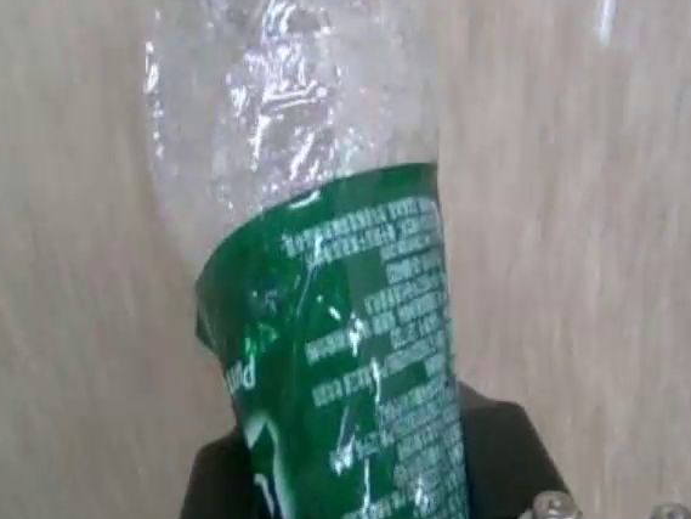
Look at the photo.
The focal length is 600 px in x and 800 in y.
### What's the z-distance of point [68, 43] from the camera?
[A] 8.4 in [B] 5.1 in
A

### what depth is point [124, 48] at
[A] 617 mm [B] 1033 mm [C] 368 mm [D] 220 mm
D

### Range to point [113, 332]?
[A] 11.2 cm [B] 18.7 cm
B

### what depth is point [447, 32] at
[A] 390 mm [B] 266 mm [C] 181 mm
B

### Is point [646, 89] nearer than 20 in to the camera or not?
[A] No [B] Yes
B

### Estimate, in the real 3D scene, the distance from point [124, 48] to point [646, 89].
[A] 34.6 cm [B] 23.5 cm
B

